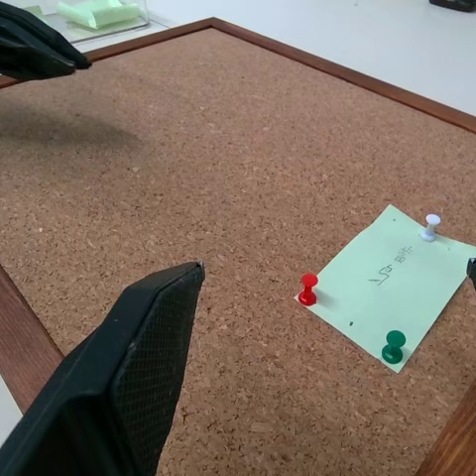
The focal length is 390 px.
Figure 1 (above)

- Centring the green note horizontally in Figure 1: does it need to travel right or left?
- Left.
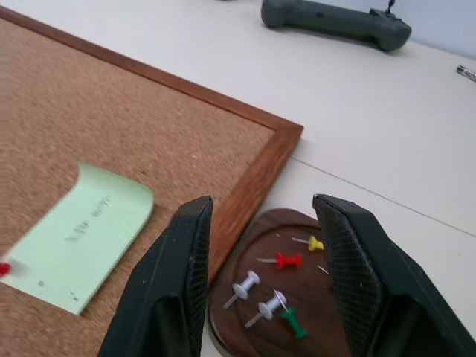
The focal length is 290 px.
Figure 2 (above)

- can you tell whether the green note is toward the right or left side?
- Left.
